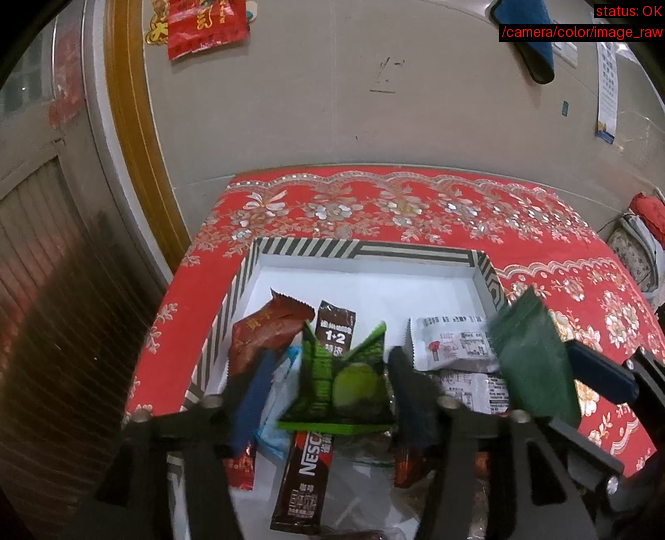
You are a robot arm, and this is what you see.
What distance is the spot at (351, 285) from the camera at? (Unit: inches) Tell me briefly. 9.1in, roughly.
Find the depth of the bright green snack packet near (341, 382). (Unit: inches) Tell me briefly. Looks like 3.8in.
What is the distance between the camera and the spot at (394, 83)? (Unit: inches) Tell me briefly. I'd estimate 14.2in.
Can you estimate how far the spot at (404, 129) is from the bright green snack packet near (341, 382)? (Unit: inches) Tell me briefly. approx 20.1in
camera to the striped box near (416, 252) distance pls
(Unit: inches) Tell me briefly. That's 8.8in.
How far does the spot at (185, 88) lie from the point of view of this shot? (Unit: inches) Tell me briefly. It's roughly 12.6in from the lens.
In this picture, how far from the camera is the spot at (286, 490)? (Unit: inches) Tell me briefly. 3.8in, roughly.
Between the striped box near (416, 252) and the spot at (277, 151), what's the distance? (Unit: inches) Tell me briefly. roughly 14.7in
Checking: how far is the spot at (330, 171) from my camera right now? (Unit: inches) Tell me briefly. The spot at (330, 171) sits about 17.3in away.
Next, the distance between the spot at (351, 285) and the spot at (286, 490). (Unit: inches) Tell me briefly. I'd say 6.9in.
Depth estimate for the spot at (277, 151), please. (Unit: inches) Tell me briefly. It's roughly 17.6in from the lens.
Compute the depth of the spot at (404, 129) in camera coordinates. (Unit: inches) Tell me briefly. 17.0in, roughly.
